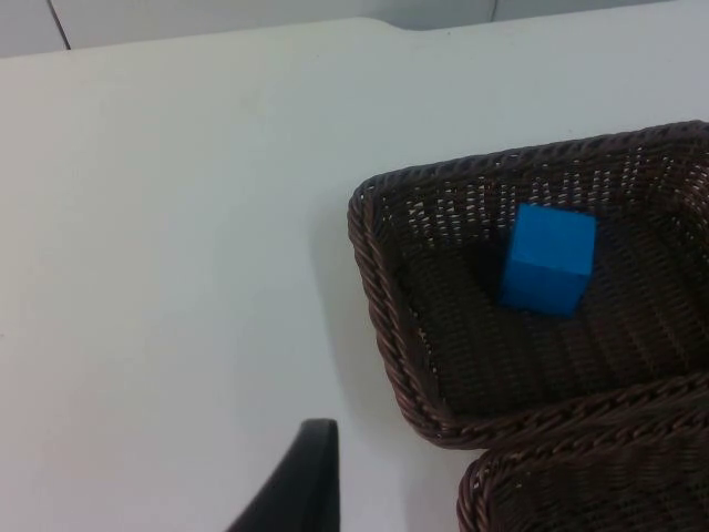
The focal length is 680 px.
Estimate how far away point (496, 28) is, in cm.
63.7
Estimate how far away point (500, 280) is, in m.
0.477
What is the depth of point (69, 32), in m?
0.589
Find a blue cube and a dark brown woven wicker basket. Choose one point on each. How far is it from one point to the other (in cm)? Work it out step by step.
Blue cube: at (550, 255), depth ≈ 42.5 cm
Dark brown woven wicker basket: at (483, 374), depth ≈ 44.0 cm
Gap across the image ≈ 8.5 cm
Depth gap = 44.0 − 42.5 = 1.5 cm
Total distance = √(gap across the image² + depth gap²) = √(8.5² + 1.5²) = 8.6 cm
